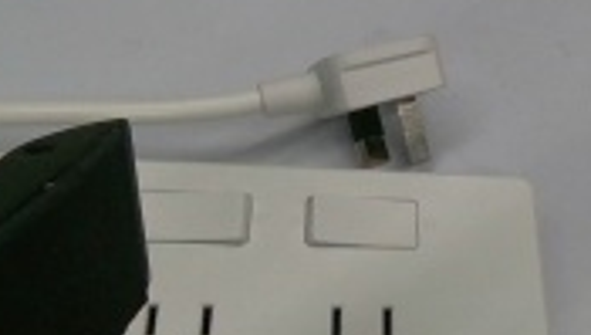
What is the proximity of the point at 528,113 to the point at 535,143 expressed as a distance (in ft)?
0.038

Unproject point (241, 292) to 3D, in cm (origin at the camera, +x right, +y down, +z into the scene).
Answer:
(-1.2, 3.1, 18.9)

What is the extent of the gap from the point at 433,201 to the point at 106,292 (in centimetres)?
12.4

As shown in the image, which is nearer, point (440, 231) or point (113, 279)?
point (113, 279)

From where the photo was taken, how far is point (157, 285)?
0.190 m

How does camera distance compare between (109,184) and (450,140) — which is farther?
(450,140)

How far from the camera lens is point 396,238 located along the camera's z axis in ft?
0.634

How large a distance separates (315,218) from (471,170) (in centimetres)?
6.0

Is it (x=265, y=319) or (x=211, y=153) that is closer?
(x=265, y=319)

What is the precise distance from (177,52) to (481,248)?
0.387ft

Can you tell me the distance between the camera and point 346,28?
9.85 inches

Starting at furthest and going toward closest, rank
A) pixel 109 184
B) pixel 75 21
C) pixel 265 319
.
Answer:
pixel 75 21
pixel 265 319
pixel 109 184

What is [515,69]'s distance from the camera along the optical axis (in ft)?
0.796

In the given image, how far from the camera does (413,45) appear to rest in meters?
0.206

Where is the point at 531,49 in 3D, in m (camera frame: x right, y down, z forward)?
(0.083, -0.042, 0.246)

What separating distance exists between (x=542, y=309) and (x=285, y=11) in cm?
13.2

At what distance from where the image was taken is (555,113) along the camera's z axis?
0.236 m

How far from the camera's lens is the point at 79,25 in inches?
9.90

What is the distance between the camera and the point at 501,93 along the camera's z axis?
0.784 feet

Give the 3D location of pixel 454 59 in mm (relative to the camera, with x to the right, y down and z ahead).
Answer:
(54, -37, 244)

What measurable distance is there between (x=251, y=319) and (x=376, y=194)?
0.150ft

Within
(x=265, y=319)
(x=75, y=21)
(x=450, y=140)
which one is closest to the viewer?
(x=265, y=319)

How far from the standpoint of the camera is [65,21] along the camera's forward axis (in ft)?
0.826
